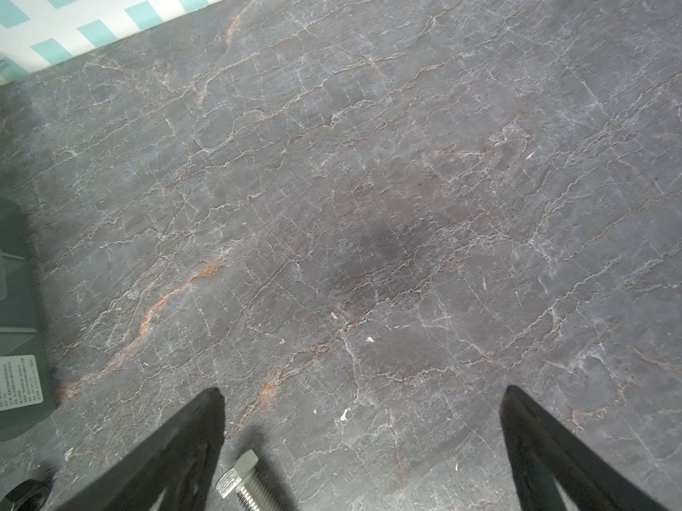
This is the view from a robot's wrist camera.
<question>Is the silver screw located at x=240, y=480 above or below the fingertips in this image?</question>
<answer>below</answer>
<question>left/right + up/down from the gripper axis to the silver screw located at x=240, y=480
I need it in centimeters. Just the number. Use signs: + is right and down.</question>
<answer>[-7.0, 10.3]</answer>
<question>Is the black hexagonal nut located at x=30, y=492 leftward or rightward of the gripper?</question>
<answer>left</answer>
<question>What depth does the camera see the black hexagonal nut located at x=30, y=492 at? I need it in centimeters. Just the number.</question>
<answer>18.7</answer>
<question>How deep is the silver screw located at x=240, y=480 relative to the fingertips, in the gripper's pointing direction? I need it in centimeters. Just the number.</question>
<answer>3.1</answer>
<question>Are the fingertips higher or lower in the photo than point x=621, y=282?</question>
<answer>lower</answer>
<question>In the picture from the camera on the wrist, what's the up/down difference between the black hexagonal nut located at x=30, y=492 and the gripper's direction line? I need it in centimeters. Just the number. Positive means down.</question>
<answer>13.3</answer>
